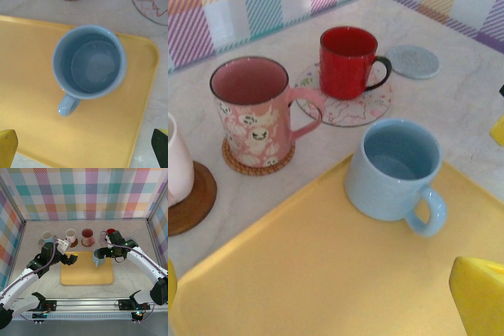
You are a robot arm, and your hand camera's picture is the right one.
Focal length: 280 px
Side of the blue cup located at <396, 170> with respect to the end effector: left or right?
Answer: right
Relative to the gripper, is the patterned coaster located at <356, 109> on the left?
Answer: nope
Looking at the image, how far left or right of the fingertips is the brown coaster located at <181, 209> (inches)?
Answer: left: 6.3 inches
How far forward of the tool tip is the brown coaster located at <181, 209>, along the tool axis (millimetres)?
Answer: roughly 214 millimetres
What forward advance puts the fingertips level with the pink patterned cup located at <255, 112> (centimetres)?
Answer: roughly 22.0 centimetres
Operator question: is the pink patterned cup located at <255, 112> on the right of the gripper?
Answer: nope
